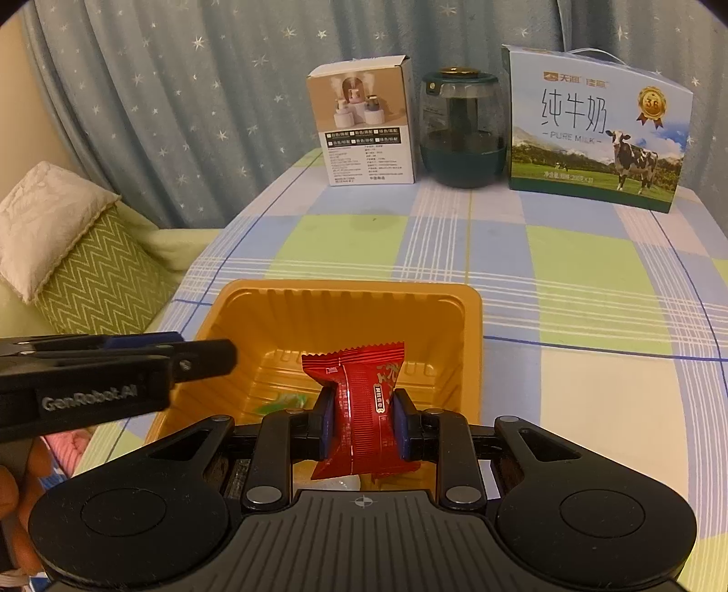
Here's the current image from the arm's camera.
(1) am i right that the spot at pixel 144,195 is further from camera than the spot at pixel 328,463
Solution: yes
(2) How far off is the spot at pixel 298,63 from whoever took this picture? No need to be exact. Spell it out.
Solution: five hundred fifty-four millimetres
(3) Distance, the spot at pixel 328,463 to the spot at pixel 298,63? No need to be exact. Spell it out.
Solution: seven hundred thirty-one millimetres
(4) Relative to the camera, is the spot at pixel 623,144 farther off than the spot at pixel 235,131?
Solution: no
(5) Give me the depth of the spot at pixel 349,331. No need to be exact. Spell it out.
Solution: two hundred seventy-seven millimetres
(6) Length of the straight line joining the spot at pixel 235,131 and the spot at pixel 144,195? No need to be exact. Spell it out.
Solution: five hundred forty millimetres
